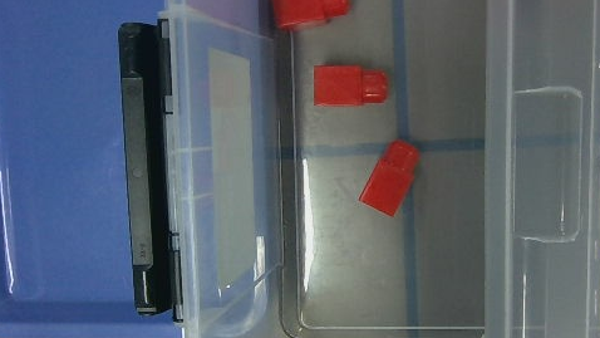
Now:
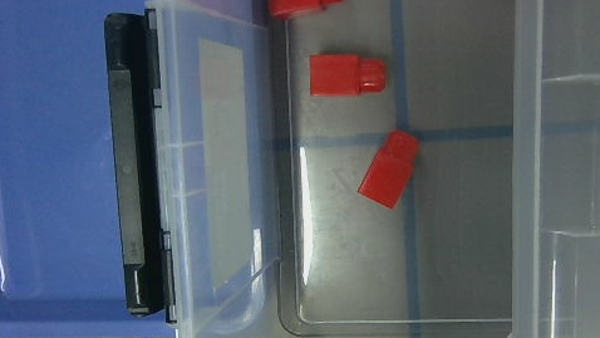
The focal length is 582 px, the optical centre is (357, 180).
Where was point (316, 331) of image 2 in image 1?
[317, 336]
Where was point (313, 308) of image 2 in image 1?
[313, 314]
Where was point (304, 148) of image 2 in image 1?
[307, 157]
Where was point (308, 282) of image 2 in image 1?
[308, 288]
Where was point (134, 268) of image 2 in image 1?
[143, 268]
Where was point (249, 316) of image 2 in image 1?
[251, 320]
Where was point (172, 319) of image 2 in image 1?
[179, 318]
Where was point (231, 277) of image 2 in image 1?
[234, 281]
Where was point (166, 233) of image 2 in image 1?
[174, 234]
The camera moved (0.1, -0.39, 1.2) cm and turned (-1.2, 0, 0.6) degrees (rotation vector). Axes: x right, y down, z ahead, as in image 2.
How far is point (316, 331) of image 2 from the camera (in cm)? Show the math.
Match in image 1: (317, 336)
Lens distortion: small
Without the rotation = (317, 336) rotated by (1.2, 0, -0.6) degrees = (319, 323)
Parallax in y = 323 - 331 = -8 px, too small to triangulate
Estimated depth ≈ 49.9 cm
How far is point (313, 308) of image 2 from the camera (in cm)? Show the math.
Match in image 1: (313, 314)
Lens distortion: small
Without the rotation = (313, 314) rotated by (1.2, 0, -0.6) degrees = (315, 302)
Parallax in y = 302 - 308 = -6 px, too small to triangulate
Estimated depth ≈ 49.7 cm
